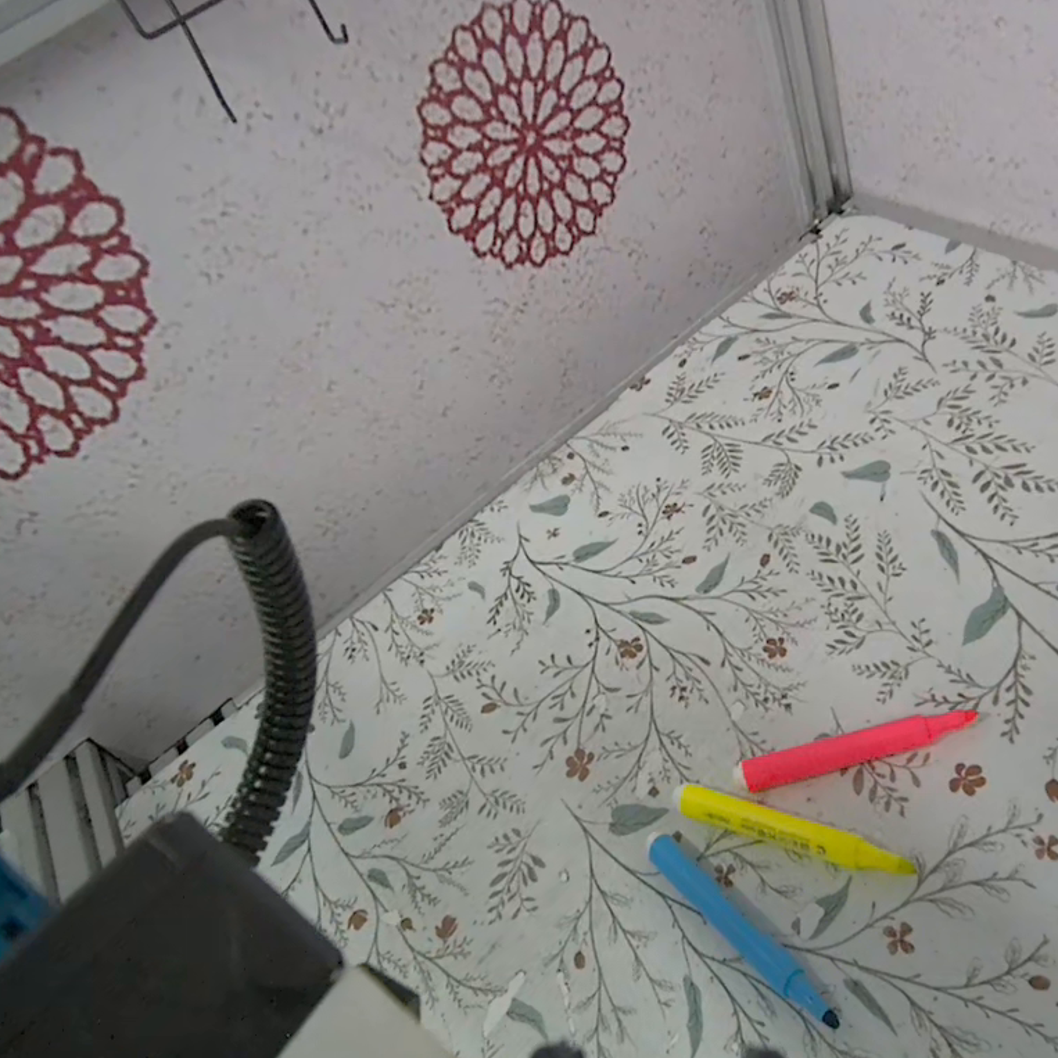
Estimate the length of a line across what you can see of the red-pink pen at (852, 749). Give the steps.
Physical size ≈ 11.9 cm
Edges: (740, 778), (976, 719)
Size in pixels = √((976 − 740)² + (778 − 719)²) = 243 px
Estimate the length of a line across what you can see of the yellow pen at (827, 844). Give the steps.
Physical size ≈ 12.0 cm
Edges: (678, 796), (917, 873)
Size in pixels = √((917 − 678)² + (873 − 796)²) = 251 px
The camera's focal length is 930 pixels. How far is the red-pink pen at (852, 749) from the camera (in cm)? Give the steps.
Distance from the camera = focal length × physical size ÷ size in pixels = 930 × 11.9 ÷ 243 = 45.5 cm
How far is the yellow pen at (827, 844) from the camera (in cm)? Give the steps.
Distance from the camera = focal length × physical size ÷ size in pixels = 930 × 12.0 ÷ 251 = 44.5 cm
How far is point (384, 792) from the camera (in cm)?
55.2
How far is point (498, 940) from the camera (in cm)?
47.0
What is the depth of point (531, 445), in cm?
79.3
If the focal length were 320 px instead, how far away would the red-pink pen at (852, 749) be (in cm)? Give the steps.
Distance from the camera = focal length × physical size ÷ size in pixels = 320 × 11.9 ÷ 243 = 15.7 cm
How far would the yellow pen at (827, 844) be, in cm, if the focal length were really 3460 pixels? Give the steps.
Distance from the camera = focal length × physical size ÷ size in pixels = 3460 × 12.0 ÷ 251 = 165.4 cm
